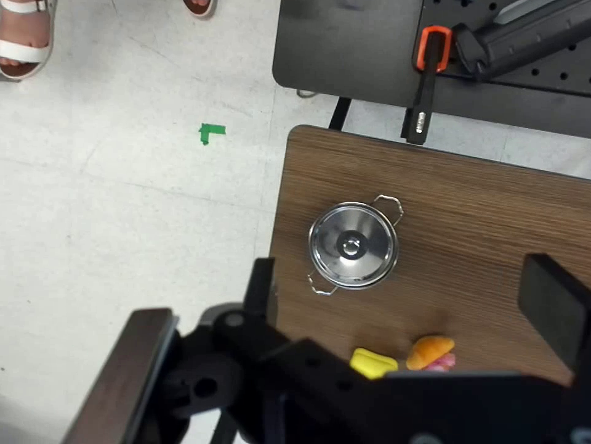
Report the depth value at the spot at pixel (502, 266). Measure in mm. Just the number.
510

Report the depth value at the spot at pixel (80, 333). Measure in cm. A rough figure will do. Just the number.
172

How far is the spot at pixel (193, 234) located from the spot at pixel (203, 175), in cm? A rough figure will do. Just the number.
20

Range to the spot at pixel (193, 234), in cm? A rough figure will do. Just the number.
149

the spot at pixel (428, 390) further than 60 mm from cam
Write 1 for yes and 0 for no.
1

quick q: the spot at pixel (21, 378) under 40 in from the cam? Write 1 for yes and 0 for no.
0

